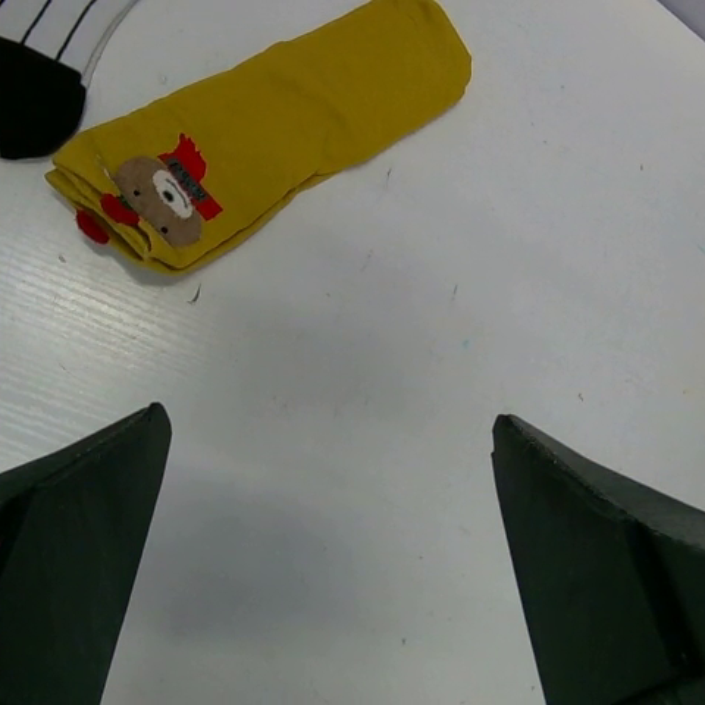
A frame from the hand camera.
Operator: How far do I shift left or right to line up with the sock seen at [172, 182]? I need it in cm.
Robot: 9.3 to the left
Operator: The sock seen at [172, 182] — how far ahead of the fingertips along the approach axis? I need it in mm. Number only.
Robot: 185
